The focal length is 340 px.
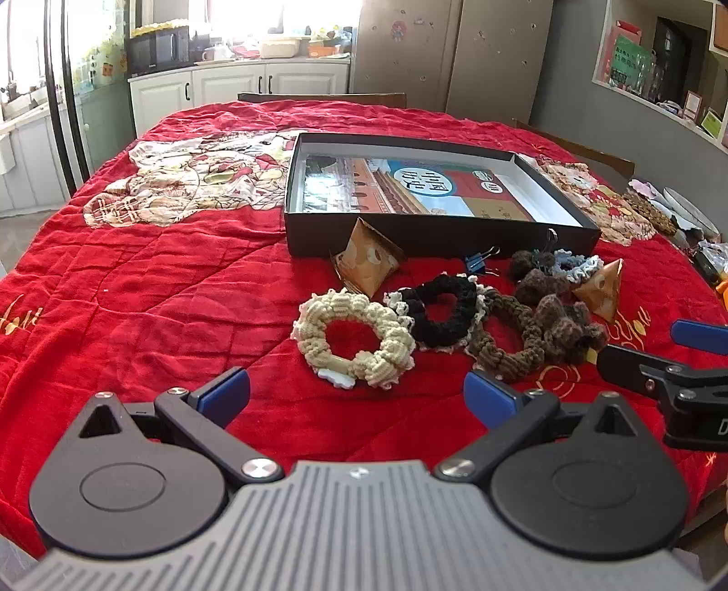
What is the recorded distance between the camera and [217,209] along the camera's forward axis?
32.4 cm

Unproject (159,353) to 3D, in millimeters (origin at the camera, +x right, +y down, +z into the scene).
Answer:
(-131, 42, 191)

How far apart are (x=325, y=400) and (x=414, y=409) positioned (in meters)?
0.051

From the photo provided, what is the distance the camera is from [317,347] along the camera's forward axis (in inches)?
7.52

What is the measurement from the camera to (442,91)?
135.4 cm

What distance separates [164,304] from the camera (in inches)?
8.75

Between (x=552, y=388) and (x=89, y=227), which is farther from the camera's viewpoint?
(x=89, y=227)

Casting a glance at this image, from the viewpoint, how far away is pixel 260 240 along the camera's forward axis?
0.951ft

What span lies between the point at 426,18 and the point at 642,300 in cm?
146.2

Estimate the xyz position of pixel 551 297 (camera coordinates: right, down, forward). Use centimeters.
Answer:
(13.7, 0.6, 21.6)

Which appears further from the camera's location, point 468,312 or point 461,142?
point 461,142

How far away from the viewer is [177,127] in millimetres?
539

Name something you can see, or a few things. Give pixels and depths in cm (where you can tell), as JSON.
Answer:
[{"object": "brown scrunchie", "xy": [510, 341], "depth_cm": 22.3}, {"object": "pale blue scrunchie", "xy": [576, 266]}, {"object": "red quilted cloth", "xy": [137, 291], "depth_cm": 23.0}, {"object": "shallow black box", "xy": [437, 237], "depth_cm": 27.5}, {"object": "black scrunchie", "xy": [444, 312]}, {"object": "cream scrunchie", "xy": [355, 346]}]

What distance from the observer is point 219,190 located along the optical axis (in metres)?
0.353

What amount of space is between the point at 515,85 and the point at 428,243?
5.176ft

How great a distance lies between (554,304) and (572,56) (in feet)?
5.360

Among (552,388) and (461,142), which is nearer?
(552,388)

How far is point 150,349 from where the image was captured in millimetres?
191
